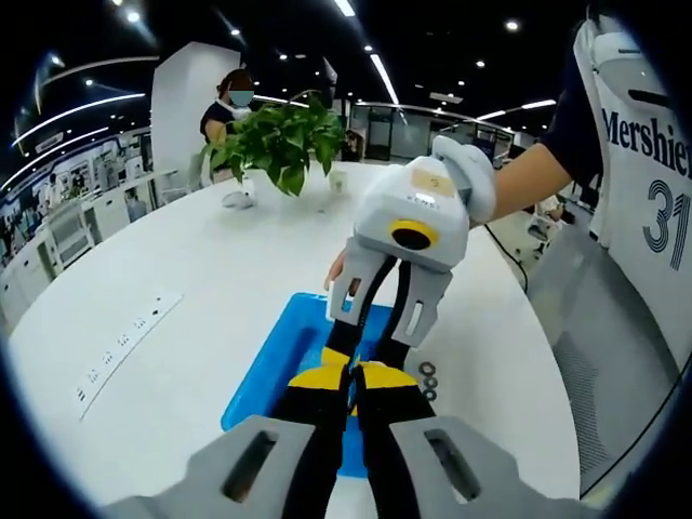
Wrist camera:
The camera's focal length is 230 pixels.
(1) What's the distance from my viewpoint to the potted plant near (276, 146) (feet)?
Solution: Estimated at 1.5 ft.
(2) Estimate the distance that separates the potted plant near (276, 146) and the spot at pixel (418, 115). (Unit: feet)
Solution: approx 20.6 ft
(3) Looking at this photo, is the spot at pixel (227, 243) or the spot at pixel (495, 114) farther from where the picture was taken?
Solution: the spot at pixel (495, 114)
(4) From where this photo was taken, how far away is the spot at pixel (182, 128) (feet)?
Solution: That's 6.8 ft.
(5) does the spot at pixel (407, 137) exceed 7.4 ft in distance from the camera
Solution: yes
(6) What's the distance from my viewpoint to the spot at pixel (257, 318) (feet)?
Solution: Its depth is about 0.9 ft.
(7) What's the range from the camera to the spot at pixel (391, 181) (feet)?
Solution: Approximately 0.4 ft.
